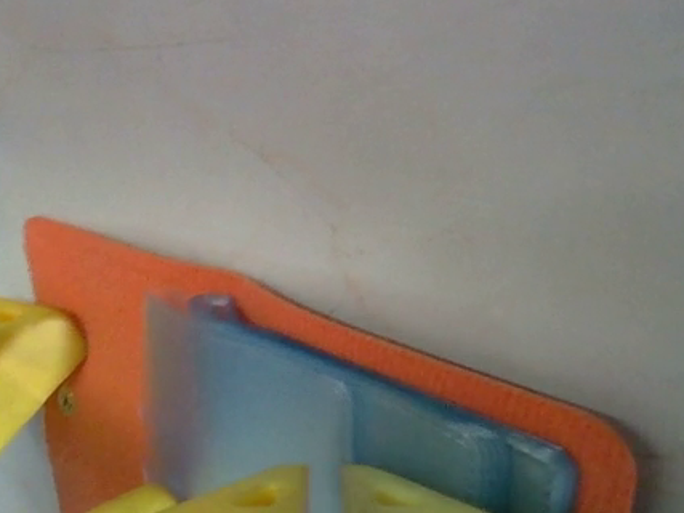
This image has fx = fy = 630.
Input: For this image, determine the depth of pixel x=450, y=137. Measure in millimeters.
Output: 84 mm
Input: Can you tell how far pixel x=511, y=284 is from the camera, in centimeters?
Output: 8.5 cm
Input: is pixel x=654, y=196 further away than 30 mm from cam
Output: yep
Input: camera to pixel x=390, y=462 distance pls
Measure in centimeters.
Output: 9.5 cm
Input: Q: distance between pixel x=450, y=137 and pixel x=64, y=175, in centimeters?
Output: 9.8 cm
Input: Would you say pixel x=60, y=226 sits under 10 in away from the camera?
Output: yep
